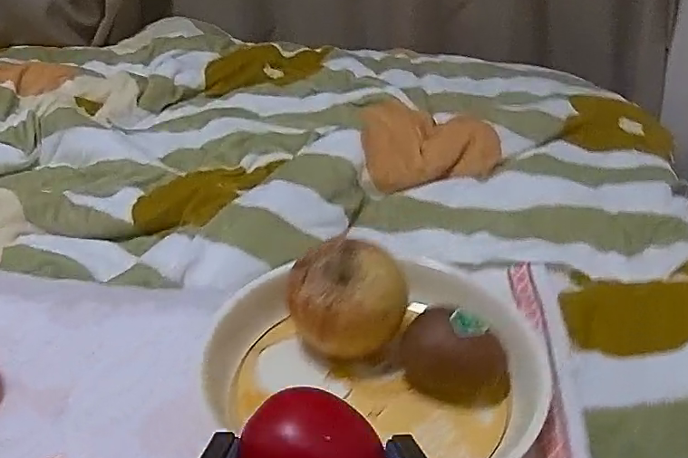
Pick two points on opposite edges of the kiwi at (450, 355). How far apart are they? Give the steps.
Real span ~ 6.2 cm
Endpoints: (398, 355), (505, 355)
Span in the image = 505 - 398 = 107 px
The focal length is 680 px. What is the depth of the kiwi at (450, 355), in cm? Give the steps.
Depth = focal length * real span / span in the image = 680 * 6.2 / 107 = 39.4 cm
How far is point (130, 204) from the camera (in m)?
0.895
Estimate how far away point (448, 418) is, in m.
0.382
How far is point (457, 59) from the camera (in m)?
1.311
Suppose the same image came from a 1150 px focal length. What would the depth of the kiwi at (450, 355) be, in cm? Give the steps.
Depth = focal length * real span / span in the image = 1150 * 6.2 / 107 = 66.6 cm
